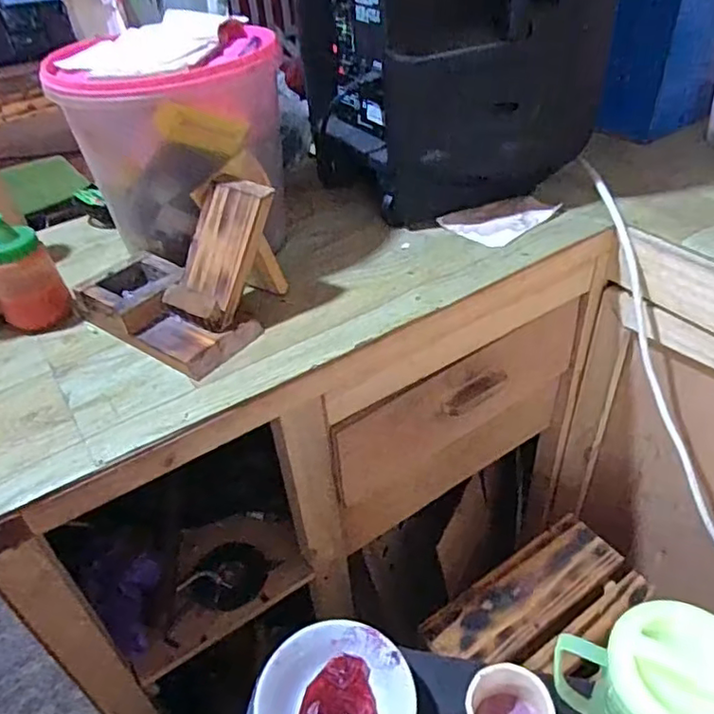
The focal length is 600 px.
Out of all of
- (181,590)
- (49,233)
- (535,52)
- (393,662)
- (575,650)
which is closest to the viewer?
(575,650)

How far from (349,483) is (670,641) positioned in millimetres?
371

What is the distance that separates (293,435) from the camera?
63.6cm

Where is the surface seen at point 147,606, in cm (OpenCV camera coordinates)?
(-25.6, 30.5, 72.6)

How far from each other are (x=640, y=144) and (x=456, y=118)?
395mm

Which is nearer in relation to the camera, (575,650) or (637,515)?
(575,650)

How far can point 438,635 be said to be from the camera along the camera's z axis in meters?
0.792

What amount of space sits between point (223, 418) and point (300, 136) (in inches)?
20.47

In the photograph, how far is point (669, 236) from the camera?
0.729m

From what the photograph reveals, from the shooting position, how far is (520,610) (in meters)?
0.808

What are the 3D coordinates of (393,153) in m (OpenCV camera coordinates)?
(0.045, -0.249, 0.742)

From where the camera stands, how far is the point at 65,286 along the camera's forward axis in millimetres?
693

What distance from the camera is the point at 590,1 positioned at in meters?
0.681

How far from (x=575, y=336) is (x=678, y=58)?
42.9 centimetres

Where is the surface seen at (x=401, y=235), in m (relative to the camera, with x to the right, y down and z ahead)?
(0.059, -0.160, 0.795)

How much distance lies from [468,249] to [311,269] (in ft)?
0.647

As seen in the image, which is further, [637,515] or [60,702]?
[60,702]

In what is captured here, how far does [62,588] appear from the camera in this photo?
0.559 metres

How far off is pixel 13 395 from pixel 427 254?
0.487 m

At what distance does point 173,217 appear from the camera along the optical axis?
70.9 centimetres

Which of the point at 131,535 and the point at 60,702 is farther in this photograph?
the point at 60,702

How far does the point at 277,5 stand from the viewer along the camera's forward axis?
109.8 centimetres

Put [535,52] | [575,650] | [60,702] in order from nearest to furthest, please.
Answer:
[575,650], [535,52], [60,702]
